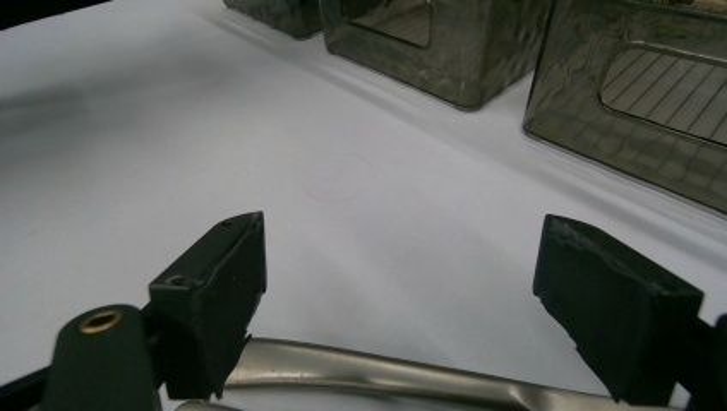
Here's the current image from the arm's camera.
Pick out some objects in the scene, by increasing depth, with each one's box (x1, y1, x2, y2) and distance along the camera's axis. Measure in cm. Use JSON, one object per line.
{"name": "metal utensil handle", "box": [225, 339, 670, 411], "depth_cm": 13.2}
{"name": "transparent gray plastic bin", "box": [321, 0, 549, 110], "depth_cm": 21.0}
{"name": "transparent gray plastic bin", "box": [525, 0, 727, 214], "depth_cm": 23.2}

